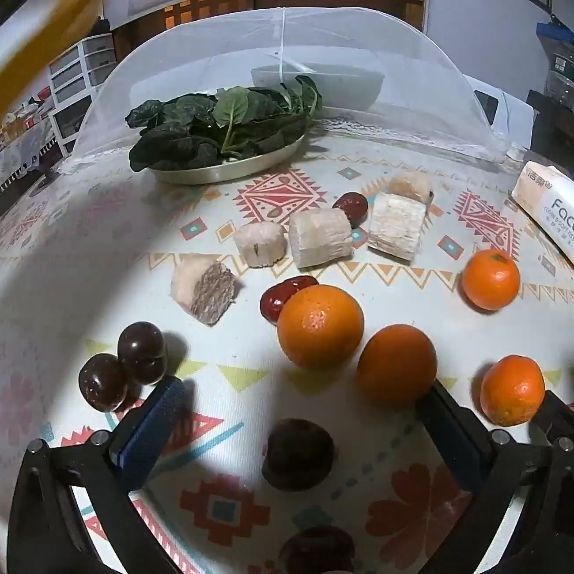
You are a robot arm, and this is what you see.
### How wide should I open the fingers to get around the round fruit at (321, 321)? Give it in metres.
0.033 m

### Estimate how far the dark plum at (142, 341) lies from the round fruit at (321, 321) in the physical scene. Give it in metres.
0.072 m

